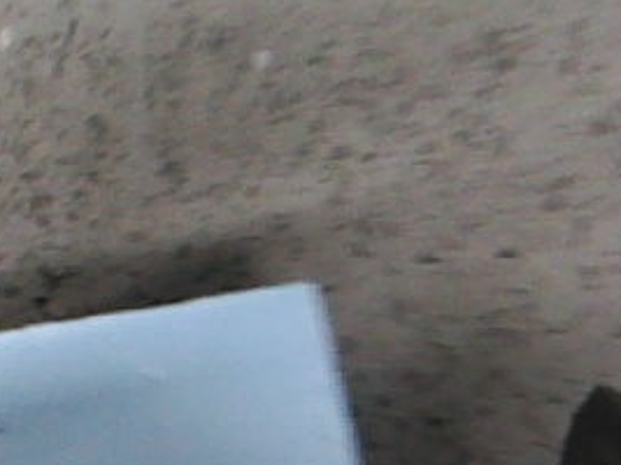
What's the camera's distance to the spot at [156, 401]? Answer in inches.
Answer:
5.3 inches
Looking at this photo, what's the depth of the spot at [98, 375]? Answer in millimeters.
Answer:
135 millimeters
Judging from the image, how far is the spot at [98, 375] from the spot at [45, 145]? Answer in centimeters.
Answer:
7.5 centimeters
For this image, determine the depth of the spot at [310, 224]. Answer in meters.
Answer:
0.200 meters
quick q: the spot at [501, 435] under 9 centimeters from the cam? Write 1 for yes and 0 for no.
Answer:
0
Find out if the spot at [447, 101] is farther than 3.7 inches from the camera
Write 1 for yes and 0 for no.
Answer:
1
